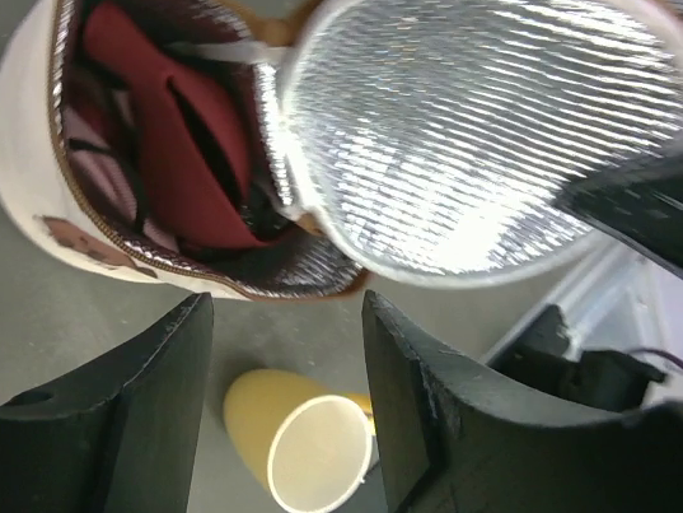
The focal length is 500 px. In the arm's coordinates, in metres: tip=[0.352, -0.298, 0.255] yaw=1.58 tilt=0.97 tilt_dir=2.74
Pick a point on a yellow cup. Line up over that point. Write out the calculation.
Yellow cup: pixel (299, 434)
Spot straight below the gripper: (208, 286)
Gap right in the picture ≈ 0.121 m
Gap up in the picture ≈ -0.131 m
Picture right, in the arm's axes = (cos(yaw), sin(yaw)) = (cos(1.58), sin(1.58)) = (-0.009, 1.000)
Picture up, in the arm's axes = (-sin(yaw), cos(yaw)) = (-1.000, -0.009)
Move = gap right × picture right + gap up × picture up = 0.121 × (-0.009, 1.000) + (-0.131) × (-1.000, -0.009) = (0.130, 0.122) m
Target = tip + move = (0.352, -0.298) + (0.130, 0.122) = (0.482, -0.176) m
Distance to move = √(0.130² + 0.122²) = 0.178 m
Lined up already (within 0.02 m)? 0.178 ≥ 0.02, so no
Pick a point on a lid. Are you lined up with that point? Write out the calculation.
Lid: pixel (463, 80)
Spot straight below the gripper: (208, 286)
Gap right in the picture ≈ 0.088 m
Gap up in the picture ≈ 0.083 m
Picture right, in the arm's axes = (cos(yaw), sin(yaw)) = (cos(1.58), sin(1.58)) = (-0.009, 1.000)
Picture up, in the arm's axes = (-sin(yaw), cos(yaw)) = (-1.000, -0.009)
Move = gap right × picture right + gap up × picture up = 0.088 × (-0.009, 1.000) + 0.083 × (-1.000, -0.009) = (-0.084, 0.087) m
Target = tip + move = (0.352, -0.298) + (-0.084, 0.087) = (0.268, -0.211) m
Distance to move = √((-0.084)² + 0.087²) = 0.121 m
Lined up (within 0.02 m)? 0.121 ≥ 0.02, so no
